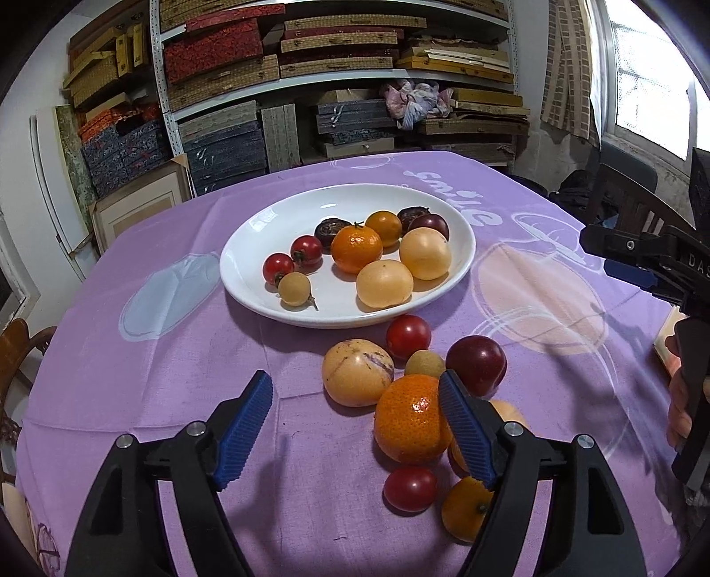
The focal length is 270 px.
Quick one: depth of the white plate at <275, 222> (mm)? About 322 millimeters.
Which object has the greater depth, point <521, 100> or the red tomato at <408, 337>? Point <521, 100>.
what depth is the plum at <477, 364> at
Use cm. About 14.4 centimeters.
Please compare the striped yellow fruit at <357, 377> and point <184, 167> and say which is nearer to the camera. The striped yellow fruit at <357, 377>.
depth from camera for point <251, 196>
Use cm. About 48.6 centimeters.
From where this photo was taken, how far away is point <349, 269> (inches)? About 9.5 inches.
